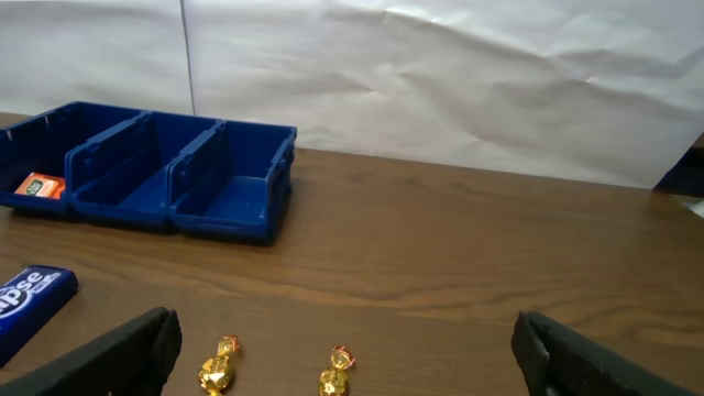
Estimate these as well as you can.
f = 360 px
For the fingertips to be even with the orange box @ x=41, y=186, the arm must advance 26.9 cm.
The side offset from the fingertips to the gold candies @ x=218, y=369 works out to 9.3 cm to the left.
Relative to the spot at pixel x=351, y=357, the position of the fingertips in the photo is higher.
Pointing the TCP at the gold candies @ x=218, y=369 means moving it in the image down.
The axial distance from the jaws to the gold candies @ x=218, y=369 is 8.8 cm.
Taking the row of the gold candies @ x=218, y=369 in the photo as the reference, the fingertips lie above it.
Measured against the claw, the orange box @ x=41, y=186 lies left.
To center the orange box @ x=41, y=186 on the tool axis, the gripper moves 34.0 cm to the left and 9.5 cm down.
